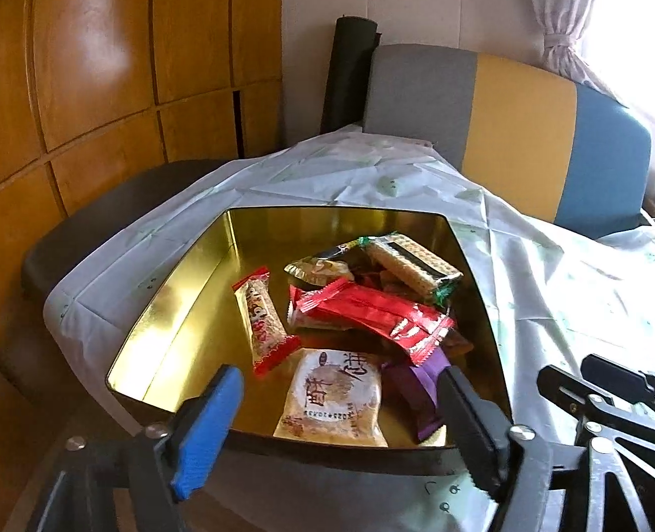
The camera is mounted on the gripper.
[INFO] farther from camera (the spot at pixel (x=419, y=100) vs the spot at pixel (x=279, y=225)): the spot at pixel (x=419, y=100)
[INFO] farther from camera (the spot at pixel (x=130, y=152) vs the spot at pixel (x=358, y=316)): the spot at pixel (x=130, y=152)
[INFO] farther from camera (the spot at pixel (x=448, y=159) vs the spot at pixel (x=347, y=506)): the spot at pixel (x=448, y=159)
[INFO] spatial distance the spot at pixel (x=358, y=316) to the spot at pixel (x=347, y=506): 14.0 centimeters
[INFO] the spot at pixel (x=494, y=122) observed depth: 82.8 centimeters
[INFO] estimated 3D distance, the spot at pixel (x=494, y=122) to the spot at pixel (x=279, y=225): 87.0 centimeters
